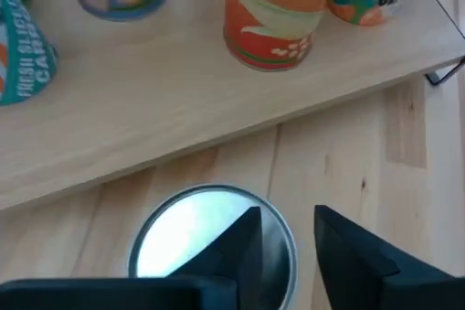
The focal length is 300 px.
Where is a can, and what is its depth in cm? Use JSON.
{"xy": [270, 26], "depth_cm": 17.4}
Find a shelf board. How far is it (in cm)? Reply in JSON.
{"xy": [151, 95], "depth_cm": 19.7}
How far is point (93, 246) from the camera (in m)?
0.20
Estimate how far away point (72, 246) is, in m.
0.20
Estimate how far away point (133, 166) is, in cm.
18.2
